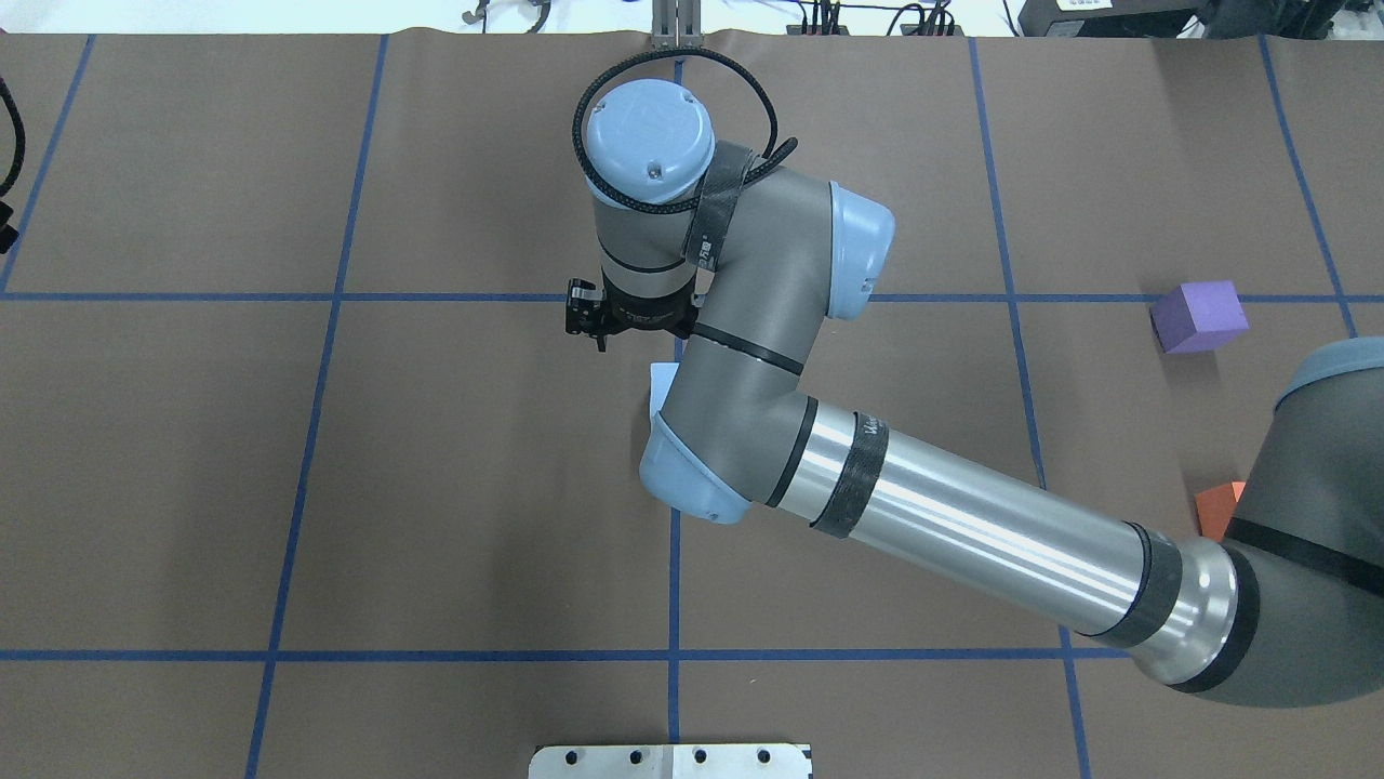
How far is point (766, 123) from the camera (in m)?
0.992
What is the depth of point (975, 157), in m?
0.976
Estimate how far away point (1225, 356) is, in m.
0.880
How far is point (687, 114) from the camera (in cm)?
44.0
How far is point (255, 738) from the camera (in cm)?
72.7
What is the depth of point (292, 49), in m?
1.025
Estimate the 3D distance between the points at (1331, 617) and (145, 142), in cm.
127.8
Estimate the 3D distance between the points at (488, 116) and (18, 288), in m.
0.584
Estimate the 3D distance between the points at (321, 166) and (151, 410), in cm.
35.3
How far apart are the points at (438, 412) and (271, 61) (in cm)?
57.5
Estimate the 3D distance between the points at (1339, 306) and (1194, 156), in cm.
25.0
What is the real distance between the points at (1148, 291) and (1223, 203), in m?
0.172
